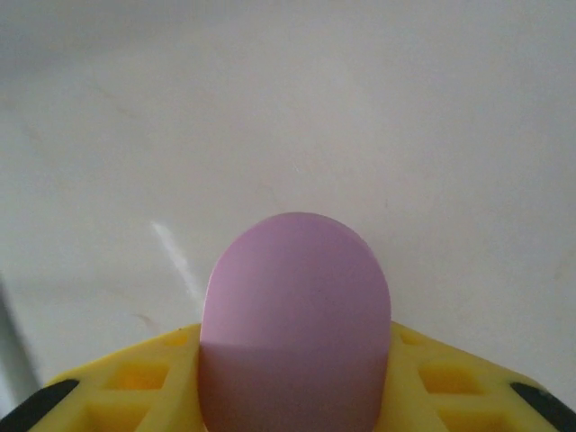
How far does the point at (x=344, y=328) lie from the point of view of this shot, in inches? Looks like 2.9 in.
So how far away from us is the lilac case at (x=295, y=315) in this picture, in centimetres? Around 7.3 cm.
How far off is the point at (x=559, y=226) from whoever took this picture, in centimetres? It's about 14.7 cm away.
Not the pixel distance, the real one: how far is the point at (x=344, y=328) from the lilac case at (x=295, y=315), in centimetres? 1.1 cm
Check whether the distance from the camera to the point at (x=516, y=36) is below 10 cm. No.
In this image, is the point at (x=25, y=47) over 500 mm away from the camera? No.
